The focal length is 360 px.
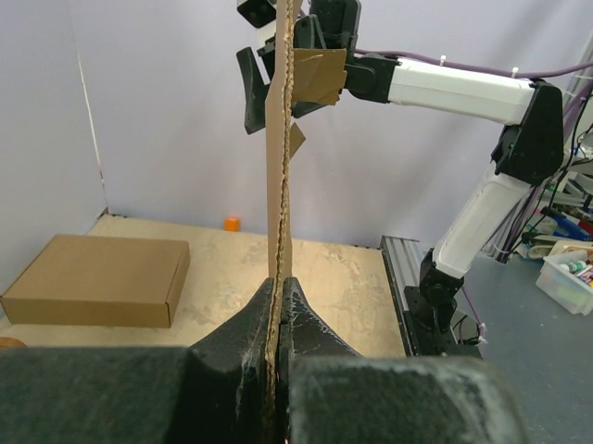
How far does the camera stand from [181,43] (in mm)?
742

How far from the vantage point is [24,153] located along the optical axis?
64.3 centimetres

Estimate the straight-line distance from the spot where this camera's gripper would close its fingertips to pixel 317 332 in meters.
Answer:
0.06

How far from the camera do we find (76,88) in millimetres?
768

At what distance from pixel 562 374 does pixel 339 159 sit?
0.61 meters

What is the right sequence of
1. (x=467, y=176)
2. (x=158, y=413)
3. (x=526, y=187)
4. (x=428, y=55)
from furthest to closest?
(x=467, y=176) → (x=428, y=55) → (x=526, y=187) → (x=158, y=413)

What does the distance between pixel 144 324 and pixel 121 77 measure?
1.757ft

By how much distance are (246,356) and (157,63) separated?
0.84 m

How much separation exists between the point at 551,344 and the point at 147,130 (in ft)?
3.21

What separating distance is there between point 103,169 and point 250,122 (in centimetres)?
64.0

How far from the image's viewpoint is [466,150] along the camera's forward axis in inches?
32.95

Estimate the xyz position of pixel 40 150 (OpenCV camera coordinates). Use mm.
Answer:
(-500, -143, 682)

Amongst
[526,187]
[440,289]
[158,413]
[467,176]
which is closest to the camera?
[158,413]

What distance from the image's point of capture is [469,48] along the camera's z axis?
72.7 centimetres

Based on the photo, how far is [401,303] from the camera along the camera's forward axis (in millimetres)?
754

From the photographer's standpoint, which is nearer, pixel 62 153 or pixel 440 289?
pixel 440 289

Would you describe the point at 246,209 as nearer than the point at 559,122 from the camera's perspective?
No

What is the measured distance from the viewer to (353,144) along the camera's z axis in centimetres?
84.0

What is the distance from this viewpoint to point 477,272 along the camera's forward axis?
878 mm

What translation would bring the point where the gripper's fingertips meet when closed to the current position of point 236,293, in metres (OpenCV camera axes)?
(-0.122, 0.113, 0.577)

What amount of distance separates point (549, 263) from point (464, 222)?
40.7 cm

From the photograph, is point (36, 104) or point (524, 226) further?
point (524, 226)

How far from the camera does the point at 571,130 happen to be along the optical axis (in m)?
0.75

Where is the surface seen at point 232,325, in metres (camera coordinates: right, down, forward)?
(-0.018, 0.026, 0.092)

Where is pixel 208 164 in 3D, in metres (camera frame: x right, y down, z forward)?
(-0.227, -0.149, 0.879)

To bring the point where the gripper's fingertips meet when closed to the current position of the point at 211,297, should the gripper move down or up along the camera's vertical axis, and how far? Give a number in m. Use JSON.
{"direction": "down", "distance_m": 0.118}

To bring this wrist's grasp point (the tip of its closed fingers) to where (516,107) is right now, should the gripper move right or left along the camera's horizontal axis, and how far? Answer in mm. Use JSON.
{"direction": "right", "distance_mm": 290}
